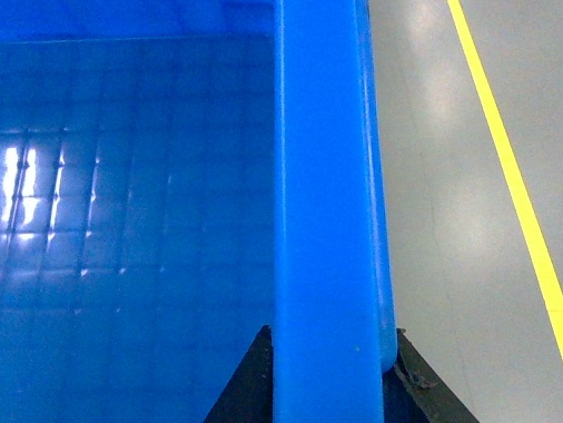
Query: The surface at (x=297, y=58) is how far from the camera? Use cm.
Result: 8.1
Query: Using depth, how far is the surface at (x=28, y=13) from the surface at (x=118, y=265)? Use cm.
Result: 15.5
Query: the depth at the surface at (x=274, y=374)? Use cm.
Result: 6.8
